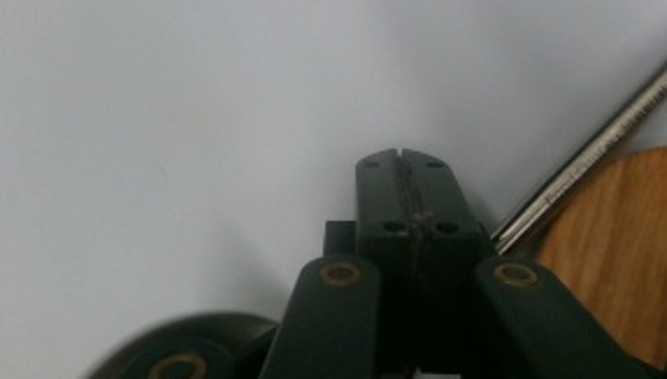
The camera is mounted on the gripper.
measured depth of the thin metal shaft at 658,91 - 108 mm.
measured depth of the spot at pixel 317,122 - 120 mm.
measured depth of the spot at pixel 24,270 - 127 mm.
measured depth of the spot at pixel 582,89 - 112 mm.
